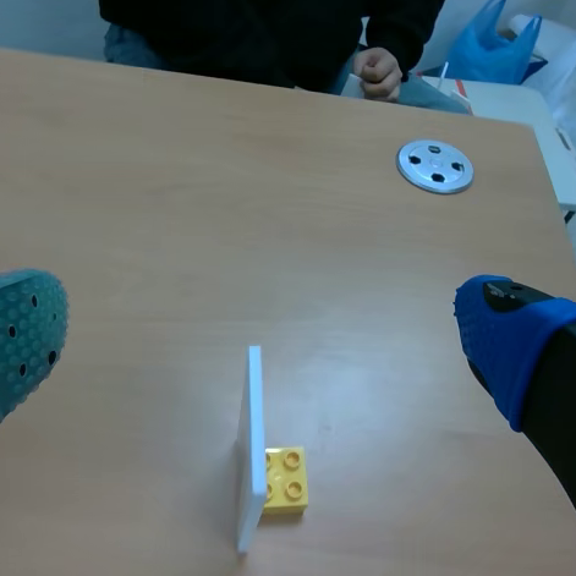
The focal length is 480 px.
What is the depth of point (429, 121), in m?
0.52
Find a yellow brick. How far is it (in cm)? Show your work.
Position in the image: (284, 480)
Opposite edges: (285, 448), (285, 514)
Apparent size = 514 - 448 = 66 px
True size ≈ 3.6 cm
Depth = focal length · true size / apparent size = 480 · 3.6 / 66 = 26.2 cm
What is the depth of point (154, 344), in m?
0.33
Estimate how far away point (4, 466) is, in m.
0.28
